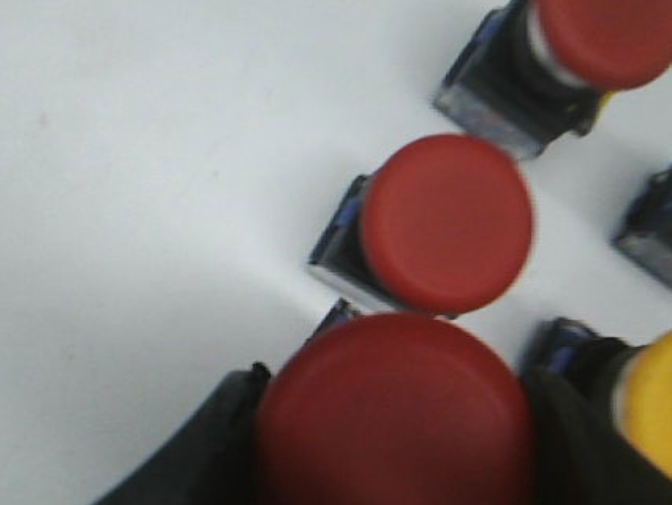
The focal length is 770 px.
**Question:** does the point at (x=415, y=3) exceed 6 inches in distance from the camera
(1) No (2) Yes
**Answer:** (2) Yes

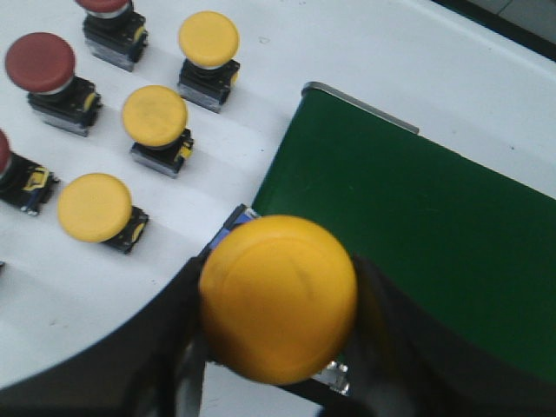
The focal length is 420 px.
**Question:** does the point at (x=182, y=57) exceed 27 inches in distance from the camera
(1) Yes (2) No
**Answer:** (2) No

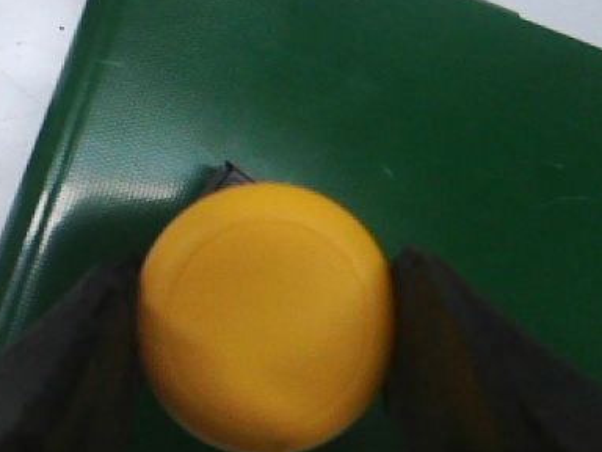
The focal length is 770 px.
**Question:** does the point at (x=356, y=93) exceed 10 inches in distance from the camera
(1) Yes (2) No
**Answer:** (2) No

